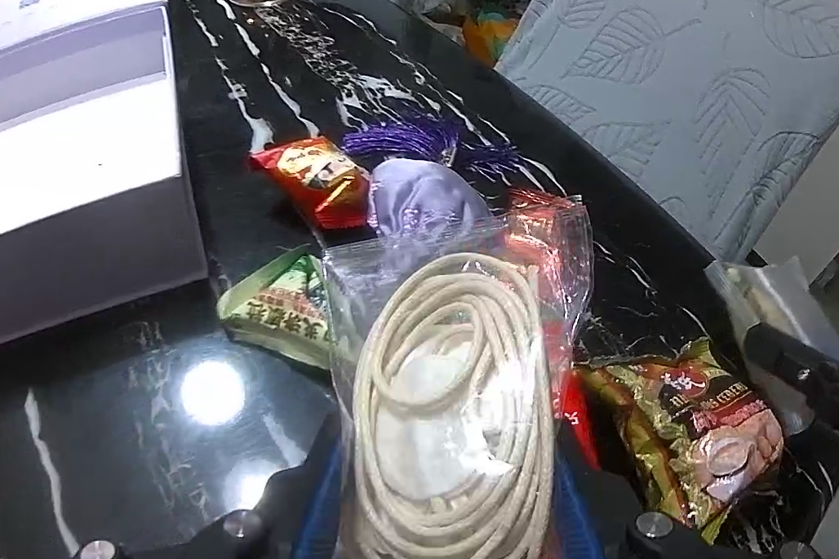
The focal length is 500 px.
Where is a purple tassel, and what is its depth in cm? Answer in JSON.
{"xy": [415, 138], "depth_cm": 27.6}
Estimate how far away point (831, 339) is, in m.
0.187
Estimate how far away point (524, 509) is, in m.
0.092
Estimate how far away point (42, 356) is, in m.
0.167
